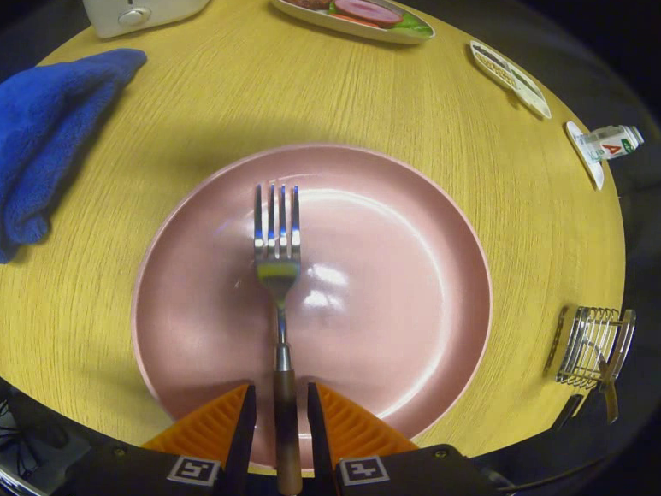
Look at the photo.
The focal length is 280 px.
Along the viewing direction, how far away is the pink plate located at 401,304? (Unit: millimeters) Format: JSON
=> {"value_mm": 163}
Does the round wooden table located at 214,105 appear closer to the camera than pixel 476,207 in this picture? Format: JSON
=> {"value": true}
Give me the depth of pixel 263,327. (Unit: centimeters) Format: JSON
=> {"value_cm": 14.1}
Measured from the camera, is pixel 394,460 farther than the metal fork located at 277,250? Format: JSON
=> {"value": false}
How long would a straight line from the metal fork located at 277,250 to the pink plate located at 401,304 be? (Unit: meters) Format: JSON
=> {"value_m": 0.084}
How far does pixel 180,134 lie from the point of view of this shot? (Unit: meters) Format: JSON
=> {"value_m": 0.151}
